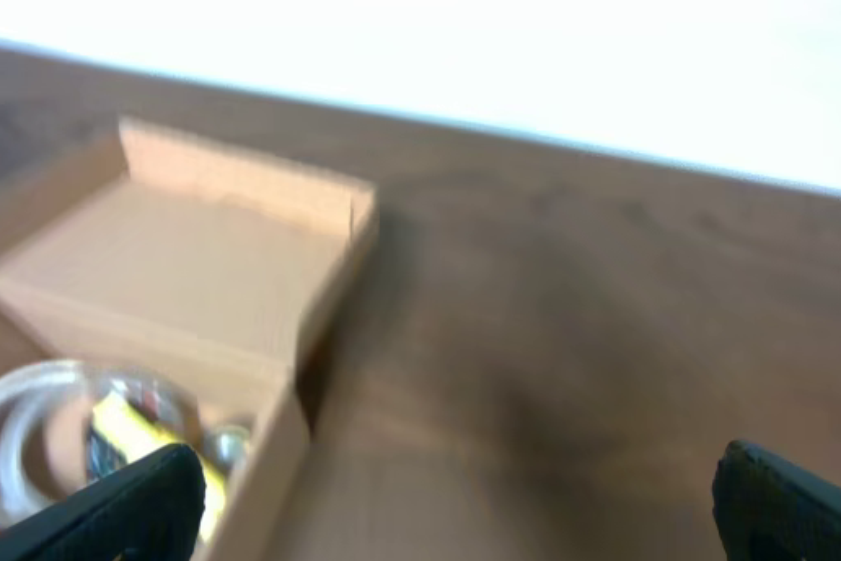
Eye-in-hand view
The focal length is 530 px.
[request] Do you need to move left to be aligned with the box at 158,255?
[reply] Yep.
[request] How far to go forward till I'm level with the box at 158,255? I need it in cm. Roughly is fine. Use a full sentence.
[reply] Ignoring sideways offset, the box at 158,255 is ahead of the fingertips along the tool axis by 24 cm.
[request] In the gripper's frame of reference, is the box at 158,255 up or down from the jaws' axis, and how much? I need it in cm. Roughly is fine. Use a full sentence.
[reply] The TCP, moving up or down in the gripper frame to center on the box at 158,255, needs to go 5 cm down.
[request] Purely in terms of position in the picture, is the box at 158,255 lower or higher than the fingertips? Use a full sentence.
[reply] The box at 158,255 is higher in the picture.
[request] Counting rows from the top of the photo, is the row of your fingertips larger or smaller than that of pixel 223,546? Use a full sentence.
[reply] The row number is smaller for the fingertips.
